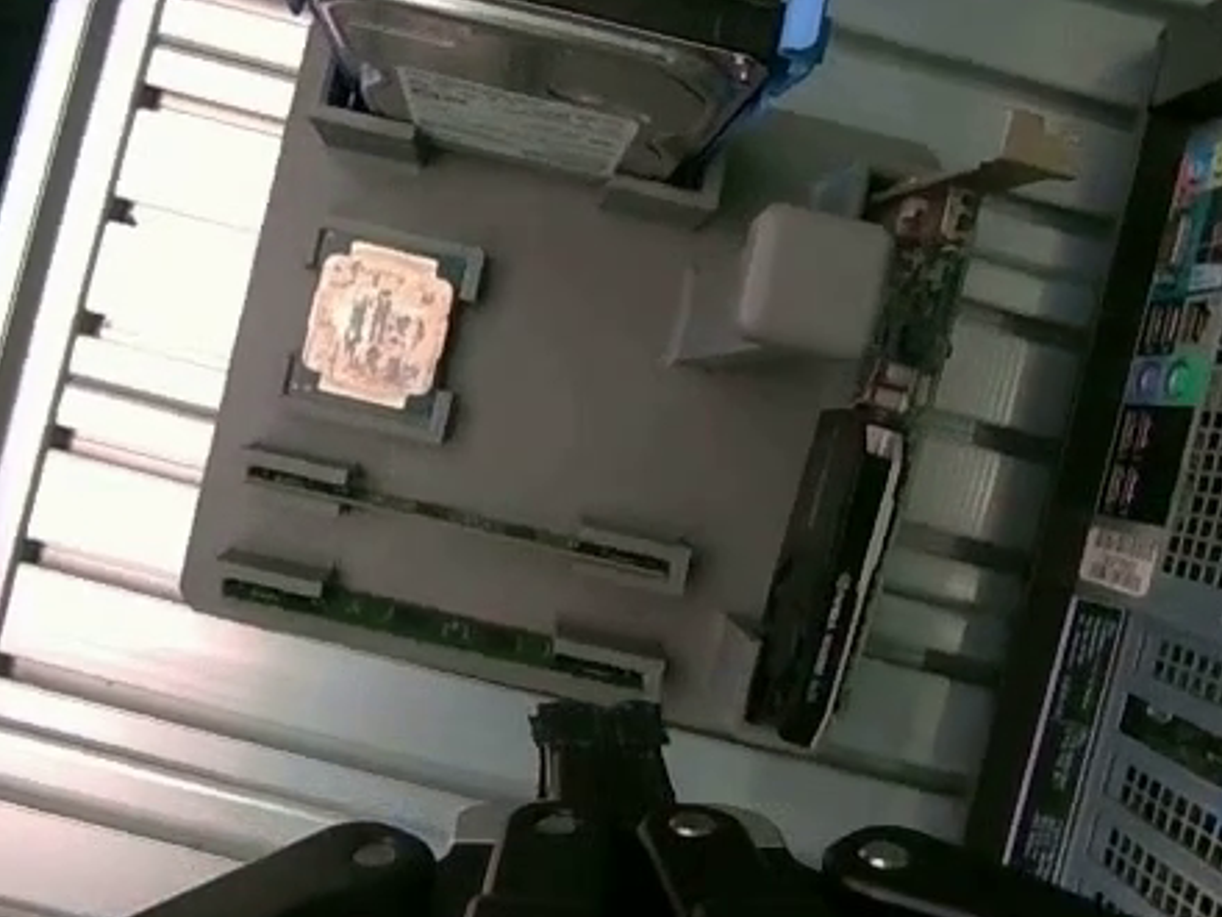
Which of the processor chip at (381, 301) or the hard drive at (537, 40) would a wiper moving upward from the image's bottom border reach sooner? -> the processor chip
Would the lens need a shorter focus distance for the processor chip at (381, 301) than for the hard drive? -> no
